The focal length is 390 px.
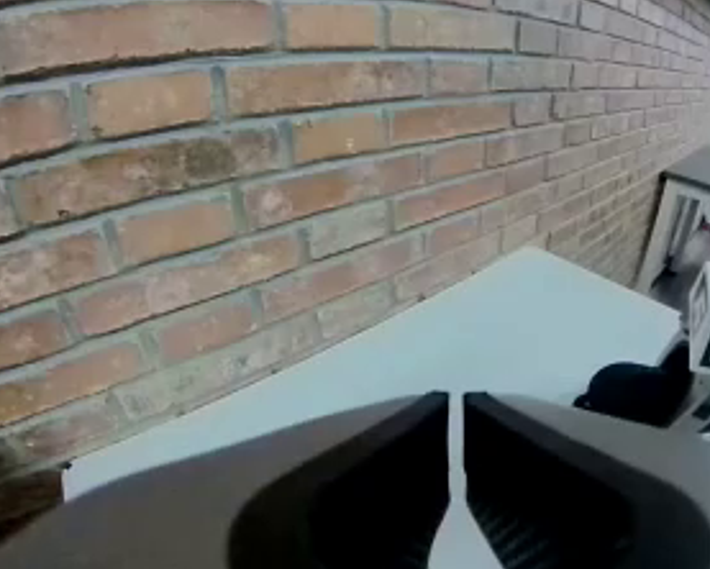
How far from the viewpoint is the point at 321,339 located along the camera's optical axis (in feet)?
1.728

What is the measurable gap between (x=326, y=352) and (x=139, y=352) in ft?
0.754

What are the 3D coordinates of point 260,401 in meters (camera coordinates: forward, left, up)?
(0.473, 0.114, -0.139)

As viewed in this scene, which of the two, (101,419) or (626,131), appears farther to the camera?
(626,131)

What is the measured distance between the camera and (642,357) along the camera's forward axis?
455 mm

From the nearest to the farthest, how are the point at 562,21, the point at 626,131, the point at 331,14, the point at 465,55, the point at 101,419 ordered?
the point at 331,14 < the point at 101,419 < the point at 465,55 < the point at 562,21 < the point at 626,131

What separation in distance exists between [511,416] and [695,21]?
162.6cm

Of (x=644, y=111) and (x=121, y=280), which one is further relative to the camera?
(x=644, y=111)

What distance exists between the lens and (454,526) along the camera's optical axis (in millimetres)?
331

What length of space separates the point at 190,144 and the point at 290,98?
4.14 inches

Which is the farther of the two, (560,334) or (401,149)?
(560,334)

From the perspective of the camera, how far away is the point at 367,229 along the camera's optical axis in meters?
0.486

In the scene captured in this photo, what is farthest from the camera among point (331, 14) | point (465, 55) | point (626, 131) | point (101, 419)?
point (626, 131)

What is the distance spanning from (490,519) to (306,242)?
37.6cm

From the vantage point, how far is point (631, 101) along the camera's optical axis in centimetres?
75.1

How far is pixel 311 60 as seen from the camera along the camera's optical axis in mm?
349

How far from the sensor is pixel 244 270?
42.3 cm

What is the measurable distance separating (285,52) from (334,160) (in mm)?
127

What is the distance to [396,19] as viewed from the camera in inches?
14.40

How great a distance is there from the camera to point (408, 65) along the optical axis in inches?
15.91

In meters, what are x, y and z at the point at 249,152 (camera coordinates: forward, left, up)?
(0.365, 0.105, 0.125)

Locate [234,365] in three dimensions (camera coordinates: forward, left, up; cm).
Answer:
(46.9, 14.2, -9.6)

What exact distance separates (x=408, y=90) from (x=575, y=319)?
1.378ft
